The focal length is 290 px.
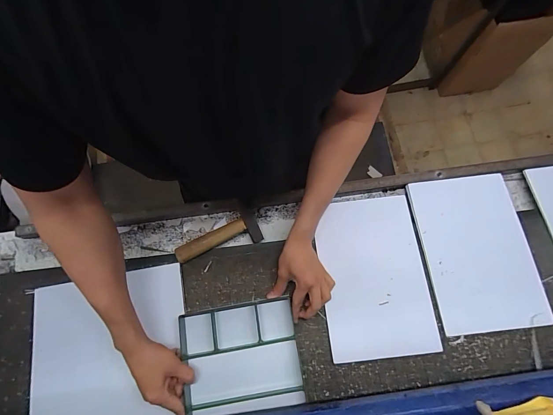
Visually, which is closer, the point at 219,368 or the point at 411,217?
the point at 219,368

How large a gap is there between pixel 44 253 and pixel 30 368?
21.9 centimetres

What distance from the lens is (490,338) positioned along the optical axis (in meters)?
0.543

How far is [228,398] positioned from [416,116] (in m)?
1.743

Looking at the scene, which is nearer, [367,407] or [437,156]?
[367,407]

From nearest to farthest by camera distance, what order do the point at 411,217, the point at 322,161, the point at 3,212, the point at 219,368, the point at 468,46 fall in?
the point at 322,161, the point at 219,368, the point at 411,217, the point at 468,46, the point at 3,212

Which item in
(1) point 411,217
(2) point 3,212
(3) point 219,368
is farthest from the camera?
(2) point 3,212

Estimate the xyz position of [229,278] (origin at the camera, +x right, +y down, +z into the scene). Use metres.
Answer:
(-0.092, 0.139, 0.581)

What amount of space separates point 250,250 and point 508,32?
1705 millimetres

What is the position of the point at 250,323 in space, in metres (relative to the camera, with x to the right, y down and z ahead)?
(-0.049, 0.217, 0.551)

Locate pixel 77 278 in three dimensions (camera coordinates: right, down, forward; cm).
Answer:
(-28.1, 10.0, 41.6)

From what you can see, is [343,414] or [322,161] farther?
[322,161]

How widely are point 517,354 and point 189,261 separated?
0.634m

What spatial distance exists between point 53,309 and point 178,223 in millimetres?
292

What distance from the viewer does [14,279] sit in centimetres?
60.1

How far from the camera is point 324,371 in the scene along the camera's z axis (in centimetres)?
53.4

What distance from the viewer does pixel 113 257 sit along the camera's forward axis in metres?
0.436

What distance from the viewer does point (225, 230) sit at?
1.960 ft

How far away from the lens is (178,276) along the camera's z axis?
1.885 ft

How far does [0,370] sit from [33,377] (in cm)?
7.1

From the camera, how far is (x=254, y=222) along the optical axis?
23.83 inches

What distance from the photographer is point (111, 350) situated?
2.094 feet

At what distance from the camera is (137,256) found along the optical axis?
62.0 centimetres
